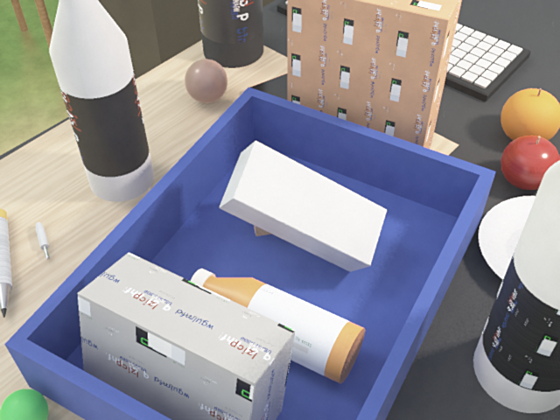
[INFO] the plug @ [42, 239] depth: 736 mm
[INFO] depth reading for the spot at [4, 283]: 687 mm
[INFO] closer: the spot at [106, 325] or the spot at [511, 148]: the spot at [106, 325]
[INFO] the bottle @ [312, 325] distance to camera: 603 mm
